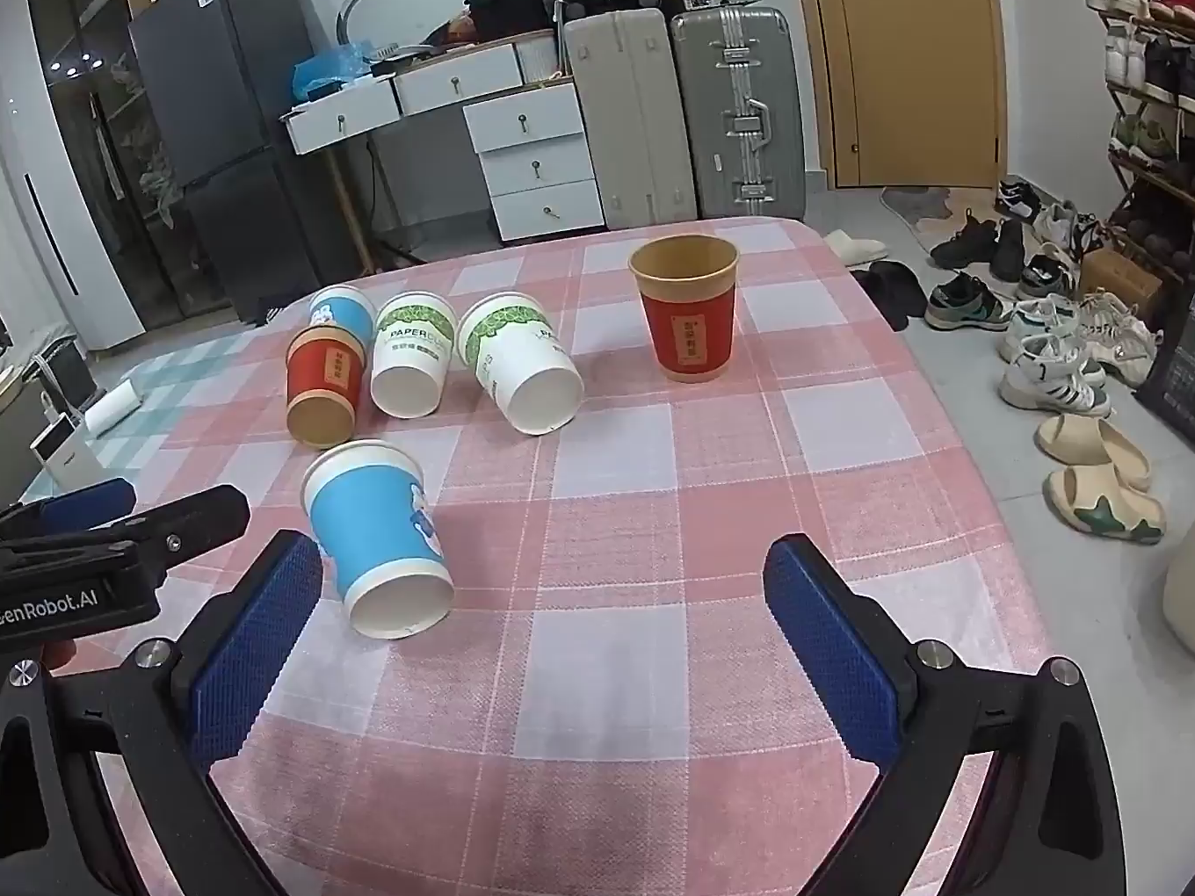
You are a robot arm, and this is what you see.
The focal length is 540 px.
I need the width of the red cup at pixel 671,264. Give it in centimeters. Format: JSON Answer: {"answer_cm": 6.1}
Estimate the camera's range to the pink checked cloth at pixel 607,740. Give it in centimeters. Format: JSON Answer: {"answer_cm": 18.8}
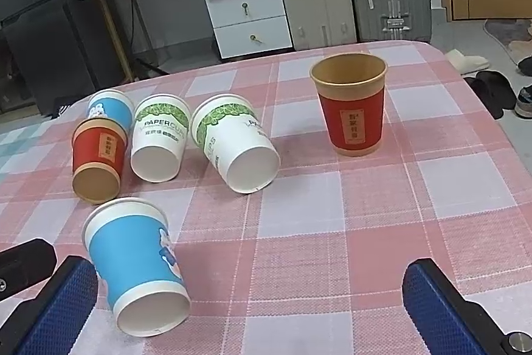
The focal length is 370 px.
Estimate the camera's range to the red cup at pixel 352,110. Give it in centimeters. Format: JSON Answer: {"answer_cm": 32.7}
